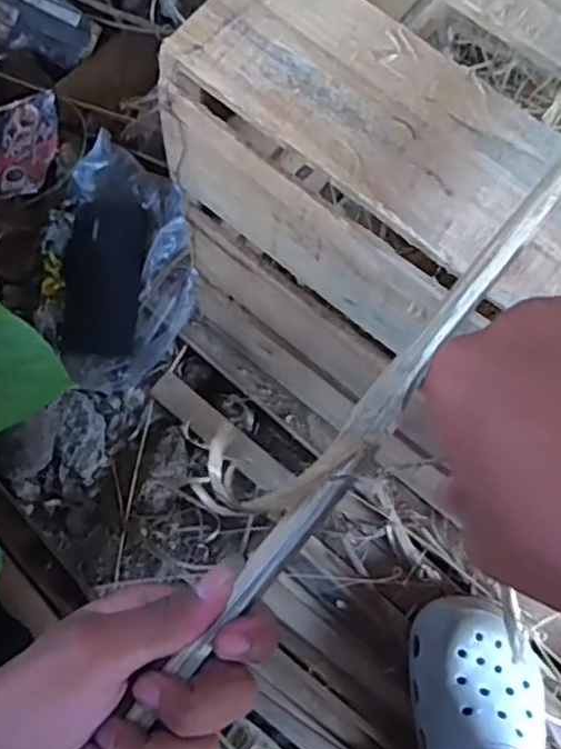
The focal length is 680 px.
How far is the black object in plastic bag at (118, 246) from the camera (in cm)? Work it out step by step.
Opposite edges: (106, 131), (95, 392)
Physical size ≈ 27.0 cm
Apparent size = √((106 − 95)² + (392 − 131)²) = 261 px
Distance from the camera = focal length × physical size / apparent size = 680 × 27.0 / 261 = 70.3 cm
